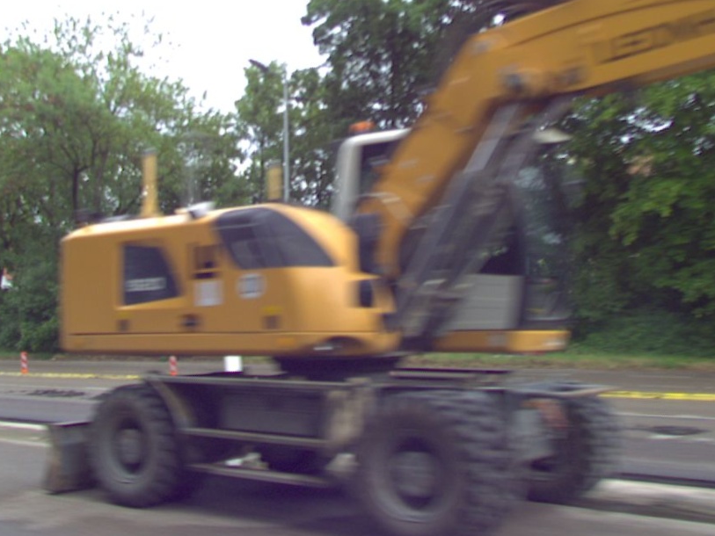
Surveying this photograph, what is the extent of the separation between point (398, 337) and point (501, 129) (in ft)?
5.39

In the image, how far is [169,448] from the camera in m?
6.80

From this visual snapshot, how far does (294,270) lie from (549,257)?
88.9 inches

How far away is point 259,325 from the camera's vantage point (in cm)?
649

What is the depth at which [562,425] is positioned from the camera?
648cm

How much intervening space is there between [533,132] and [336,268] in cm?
170

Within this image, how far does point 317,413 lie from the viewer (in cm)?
621

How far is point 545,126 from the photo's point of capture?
6581 millimetres

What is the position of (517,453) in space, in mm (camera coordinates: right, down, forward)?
(1011, 1153, 5628)

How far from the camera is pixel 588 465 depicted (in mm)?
7049

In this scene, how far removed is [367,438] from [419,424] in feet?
3.28

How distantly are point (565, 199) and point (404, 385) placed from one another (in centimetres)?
221

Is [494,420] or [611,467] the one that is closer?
[494,420]

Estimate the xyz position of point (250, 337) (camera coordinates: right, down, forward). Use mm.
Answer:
(-798, 510, 6501)

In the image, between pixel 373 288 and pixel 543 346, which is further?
pixel 543 346

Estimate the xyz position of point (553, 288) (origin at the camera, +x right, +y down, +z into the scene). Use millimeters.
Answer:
(1623, 177, 7504)

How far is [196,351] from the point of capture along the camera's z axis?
680 centimetres

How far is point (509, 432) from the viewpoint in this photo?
18.8 ft

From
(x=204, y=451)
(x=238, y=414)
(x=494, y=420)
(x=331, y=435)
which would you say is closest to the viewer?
(x=494, y=420)

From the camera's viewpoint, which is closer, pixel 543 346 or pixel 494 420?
pixel 494 420

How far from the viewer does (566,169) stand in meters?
7.87

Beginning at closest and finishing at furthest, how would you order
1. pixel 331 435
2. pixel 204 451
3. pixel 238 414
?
pixel 331 435
pixel 238 414
pixel 204 451

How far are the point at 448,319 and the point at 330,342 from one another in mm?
1194
